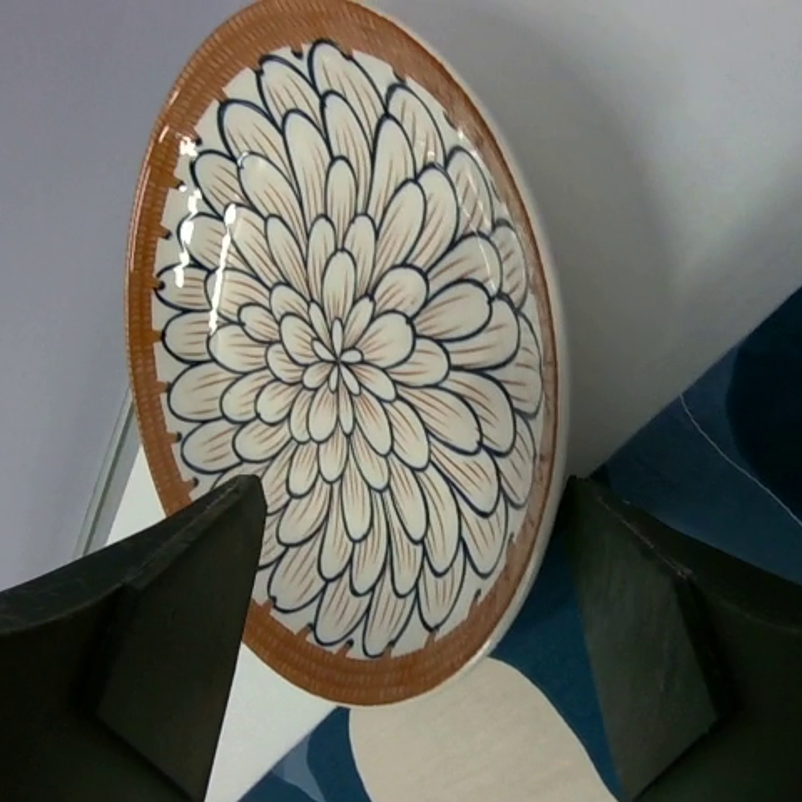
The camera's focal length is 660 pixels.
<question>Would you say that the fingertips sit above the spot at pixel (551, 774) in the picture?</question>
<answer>Yes.</answer>
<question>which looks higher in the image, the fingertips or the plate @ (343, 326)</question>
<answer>The plate @ (343, 326).</answer>
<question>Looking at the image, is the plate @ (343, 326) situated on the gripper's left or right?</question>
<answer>Left.</answer>
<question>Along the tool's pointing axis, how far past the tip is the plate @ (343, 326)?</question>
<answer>Roughly 7.6 cm.</answer>
